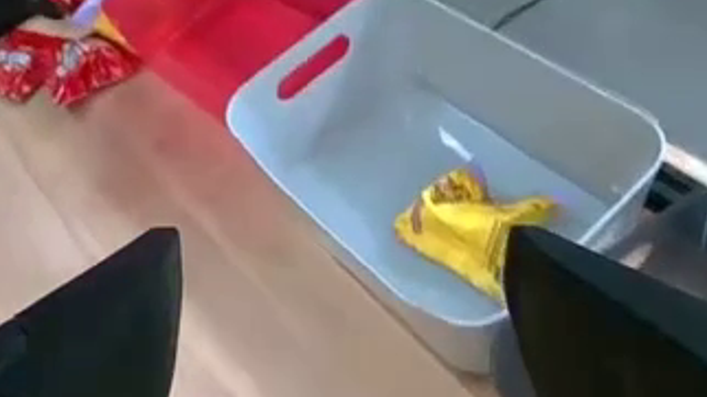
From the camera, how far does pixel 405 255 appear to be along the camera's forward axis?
0.41 meters

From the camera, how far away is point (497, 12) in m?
1.68

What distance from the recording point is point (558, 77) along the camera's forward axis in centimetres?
36.3

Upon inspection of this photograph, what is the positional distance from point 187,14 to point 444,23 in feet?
0.81

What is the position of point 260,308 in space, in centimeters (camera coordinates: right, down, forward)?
(-5.4, 6.2, 41.1)

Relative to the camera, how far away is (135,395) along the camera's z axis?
0.272 ft

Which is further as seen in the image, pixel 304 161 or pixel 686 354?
pixel 304 161

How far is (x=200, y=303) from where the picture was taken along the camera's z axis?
0.42 m

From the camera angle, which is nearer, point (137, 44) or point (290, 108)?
point (290, 108)

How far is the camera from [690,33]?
1535 mm

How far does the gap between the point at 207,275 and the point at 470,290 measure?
0.15 m

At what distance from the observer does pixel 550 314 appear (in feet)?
0.31

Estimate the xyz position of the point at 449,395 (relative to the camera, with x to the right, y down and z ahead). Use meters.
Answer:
(0.046, 0.096, 0.365)

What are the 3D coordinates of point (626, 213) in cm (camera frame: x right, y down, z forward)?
(11.9, 0.6, 32.8)

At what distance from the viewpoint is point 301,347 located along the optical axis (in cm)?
39.3

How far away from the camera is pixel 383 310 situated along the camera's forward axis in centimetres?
39.7

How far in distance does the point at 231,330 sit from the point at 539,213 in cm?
18.0

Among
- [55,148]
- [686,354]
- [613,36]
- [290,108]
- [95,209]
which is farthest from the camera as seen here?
[613,36]

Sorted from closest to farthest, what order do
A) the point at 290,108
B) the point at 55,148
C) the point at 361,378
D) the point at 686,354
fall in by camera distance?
the point at 686,354
the point at 361,378
the point at 290,108
the point at 55,148

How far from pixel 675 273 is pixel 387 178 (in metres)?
0.17

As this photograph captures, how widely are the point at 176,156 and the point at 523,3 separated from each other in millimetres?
1368

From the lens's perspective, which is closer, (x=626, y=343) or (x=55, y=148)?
(x=626, y=343)

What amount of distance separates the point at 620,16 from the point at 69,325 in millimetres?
1699
